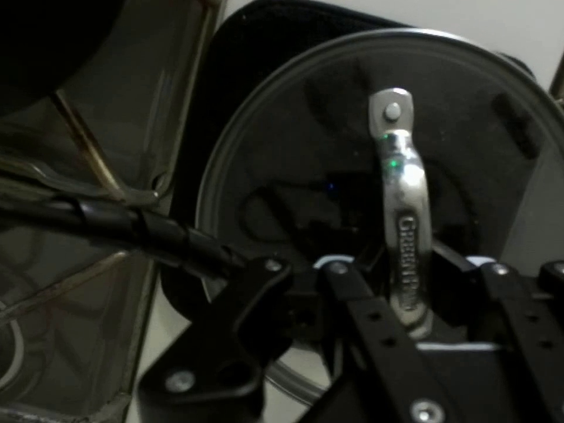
depth reading for the spot at pixel (445, 226) (cm): 19
camera depth of the lid located at (308, 136) (cm): 19
the arched metal handle located at (404, 187) depth beyond the spot at pixel (483, 375) (cm): 5
nearer the camera, the spot at pixel (202, 199) or the spot at pixel (107, 325): spot at pixel (202, 199)
